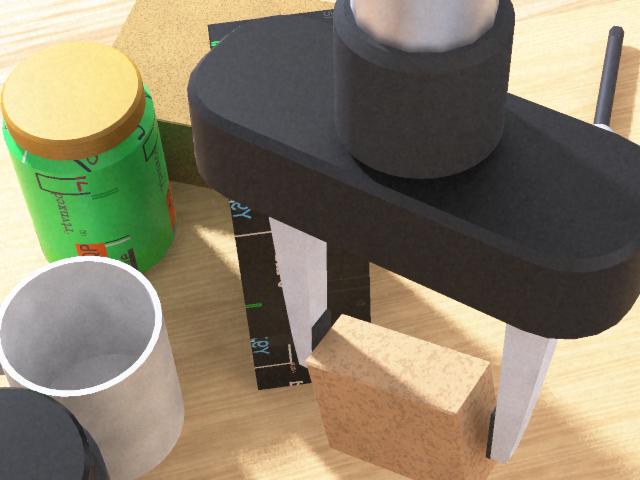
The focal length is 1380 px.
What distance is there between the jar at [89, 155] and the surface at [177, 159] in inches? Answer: about 4.5 in
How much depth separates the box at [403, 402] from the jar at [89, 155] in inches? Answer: about 7.2 in
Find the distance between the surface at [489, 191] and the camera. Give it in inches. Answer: about 15.6 in
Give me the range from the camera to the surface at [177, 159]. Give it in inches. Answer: about 31.0 in
